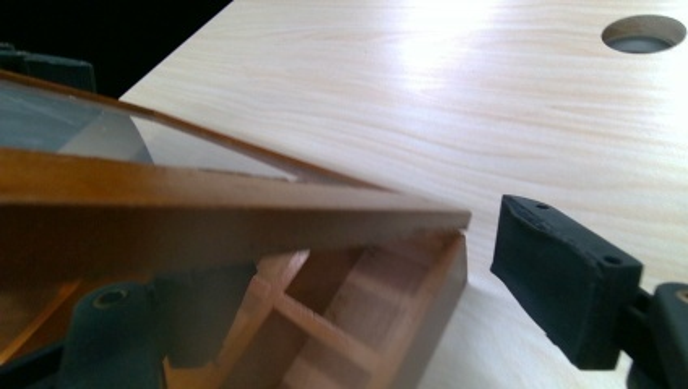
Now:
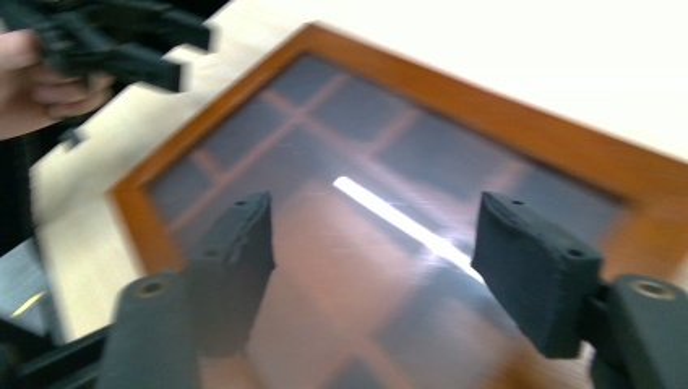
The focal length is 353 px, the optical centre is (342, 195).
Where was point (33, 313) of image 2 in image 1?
out of view
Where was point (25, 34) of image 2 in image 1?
out of view
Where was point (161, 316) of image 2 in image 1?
on the gripper
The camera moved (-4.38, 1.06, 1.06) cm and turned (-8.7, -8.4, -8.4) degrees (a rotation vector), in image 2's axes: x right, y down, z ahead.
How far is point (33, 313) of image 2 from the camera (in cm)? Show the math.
Match in image 1: out of view, so can't triangulate
Depth ≈ 136.3 cm
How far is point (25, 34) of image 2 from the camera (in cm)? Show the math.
Match in image 1: out of view, so can't triangulate
Depth ≈ 22.0 cm
